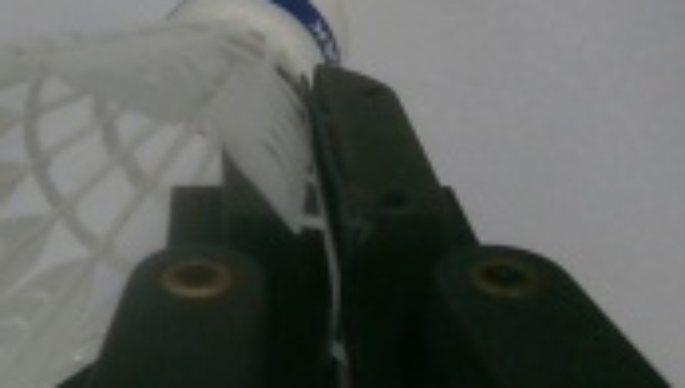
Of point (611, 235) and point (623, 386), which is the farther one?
point (611, 235)

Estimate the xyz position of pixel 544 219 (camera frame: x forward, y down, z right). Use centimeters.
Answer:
(23.2, 0.6, 5.1)

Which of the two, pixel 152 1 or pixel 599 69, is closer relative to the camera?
pixel 152 1

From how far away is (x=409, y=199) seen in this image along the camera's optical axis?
84 mm

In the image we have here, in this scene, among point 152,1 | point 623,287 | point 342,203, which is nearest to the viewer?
point 342,203

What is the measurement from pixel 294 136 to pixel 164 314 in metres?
0.041

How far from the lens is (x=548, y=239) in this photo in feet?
0.753

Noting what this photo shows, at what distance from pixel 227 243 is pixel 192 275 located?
11 mm

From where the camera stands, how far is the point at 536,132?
0.243 meters

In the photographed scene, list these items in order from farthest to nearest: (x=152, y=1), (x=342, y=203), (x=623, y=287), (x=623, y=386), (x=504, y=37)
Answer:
(x=504, y=37) > (x=623, y=287) > (x=152, y=1) > (x=342, y=203) > (x=623, y=386)

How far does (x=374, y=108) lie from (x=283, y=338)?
0.034 m

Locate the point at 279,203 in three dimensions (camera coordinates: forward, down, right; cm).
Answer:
(9.0, 0.1, -0.7)

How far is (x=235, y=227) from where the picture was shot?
8.5 cm

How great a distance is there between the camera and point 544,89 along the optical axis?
0.824ft

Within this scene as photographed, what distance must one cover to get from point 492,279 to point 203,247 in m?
0.025

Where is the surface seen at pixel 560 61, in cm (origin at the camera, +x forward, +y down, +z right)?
(25.9, -3.9, 6.2)

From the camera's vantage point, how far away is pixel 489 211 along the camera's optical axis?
0.739ft

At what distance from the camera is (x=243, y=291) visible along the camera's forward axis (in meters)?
0.073

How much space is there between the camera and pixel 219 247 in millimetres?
86

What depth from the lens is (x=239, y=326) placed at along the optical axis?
0.068 m

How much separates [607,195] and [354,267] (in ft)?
0.585

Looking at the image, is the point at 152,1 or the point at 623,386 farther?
the point at 152,1
